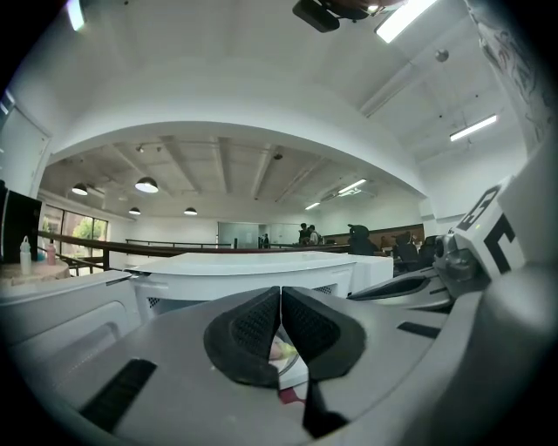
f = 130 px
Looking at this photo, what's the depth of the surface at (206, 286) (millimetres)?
It's roughly 135 mm from the lens.
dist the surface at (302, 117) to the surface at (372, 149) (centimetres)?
That's roughly 131.1 cm.
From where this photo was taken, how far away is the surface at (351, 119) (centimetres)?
Roughly 171.4 cm.
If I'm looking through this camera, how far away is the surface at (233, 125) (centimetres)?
Estimated at 110.7 cm.
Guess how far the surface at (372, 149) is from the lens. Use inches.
69.0 in, roughly.
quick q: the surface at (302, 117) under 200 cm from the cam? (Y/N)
Y.
